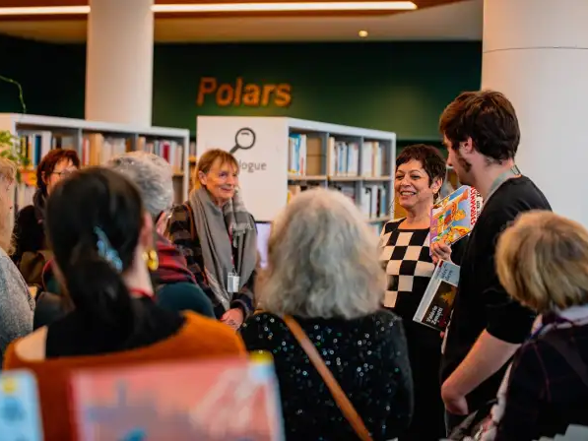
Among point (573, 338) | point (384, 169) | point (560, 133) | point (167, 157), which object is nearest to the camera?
point (573, 338)

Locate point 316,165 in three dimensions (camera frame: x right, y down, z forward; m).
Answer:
(0.20, -0.48, 8.02)

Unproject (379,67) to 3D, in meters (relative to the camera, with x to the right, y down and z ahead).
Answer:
(1.26, -2.25, 13.33)

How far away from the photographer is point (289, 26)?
1201 centimetres

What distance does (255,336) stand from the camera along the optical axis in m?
2.21

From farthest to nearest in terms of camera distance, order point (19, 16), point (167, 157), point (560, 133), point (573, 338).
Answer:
point (19, 16) > point (167, 157) > point (560, 133) > point (573, 338)

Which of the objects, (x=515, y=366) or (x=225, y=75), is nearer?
(x=515, y=366)

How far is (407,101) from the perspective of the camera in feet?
43.3

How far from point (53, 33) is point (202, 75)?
2.27 meters

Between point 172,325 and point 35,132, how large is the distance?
5.78 meters

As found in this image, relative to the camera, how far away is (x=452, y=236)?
11.1ft

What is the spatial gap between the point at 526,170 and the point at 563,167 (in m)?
0.24

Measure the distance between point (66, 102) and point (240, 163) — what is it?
8445 millimetres

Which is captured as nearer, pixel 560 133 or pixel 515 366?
pixel 515 366

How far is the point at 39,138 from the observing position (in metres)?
7.01

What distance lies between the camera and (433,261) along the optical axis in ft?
12.0

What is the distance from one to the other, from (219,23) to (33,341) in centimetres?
1070

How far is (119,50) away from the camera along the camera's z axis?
30.4 feet

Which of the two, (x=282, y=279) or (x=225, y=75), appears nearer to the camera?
(x=282, y=279)

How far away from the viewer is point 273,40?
1348 centimetres

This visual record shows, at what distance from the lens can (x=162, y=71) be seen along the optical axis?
1405cm

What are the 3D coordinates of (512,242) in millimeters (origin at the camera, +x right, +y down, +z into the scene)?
(518, 52, 2143)

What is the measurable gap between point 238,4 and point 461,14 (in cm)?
264
